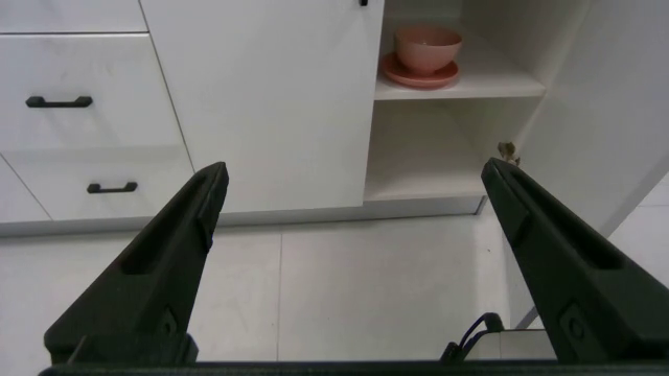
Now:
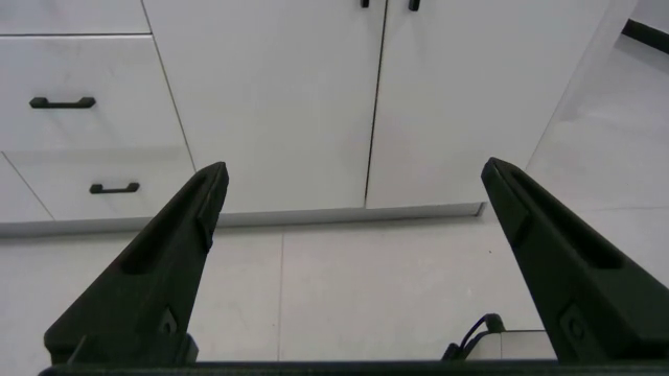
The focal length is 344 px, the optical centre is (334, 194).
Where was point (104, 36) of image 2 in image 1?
[100, 34]
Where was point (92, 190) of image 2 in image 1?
[90, 190]
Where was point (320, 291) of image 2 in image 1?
[319, 290]
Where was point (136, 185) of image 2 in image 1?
[134, 184]
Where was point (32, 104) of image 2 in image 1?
[29, 104]
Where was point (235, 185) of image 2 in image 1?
[234, 184]
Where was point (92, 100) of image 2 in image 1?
[89, 100]
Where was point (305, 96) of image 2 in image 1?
[303, 95]
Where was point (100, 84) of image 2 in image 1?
[97, 83]
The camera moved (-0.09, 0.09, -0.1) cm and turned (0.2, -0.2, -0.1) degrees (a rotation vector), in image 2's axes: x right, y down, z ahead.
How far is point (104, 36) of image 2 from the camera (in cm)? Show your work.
Same point in image 1: (100, 34)
Lens distortion: small
With the camera's turn undone = (100, 34) rotated by (-0.2, 0.2, 0.1) degrees = (102, 35)
Shift in x = 102 - 104 = -2 px, too small to triangulate
Depth by eye: about 56.6 cm
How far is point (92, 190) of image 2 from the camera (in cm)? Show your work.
Same point in image 1: (90, 190)
Lens distortion: small
With the camera's turn undone = (90, 190) rotated by (-0.2, 0.2, 0.1) degrees = (92, 191)
Shift in y = 191 - 190 = 1 px, too small to triangulate
Depth by eye: about 75.3 cm
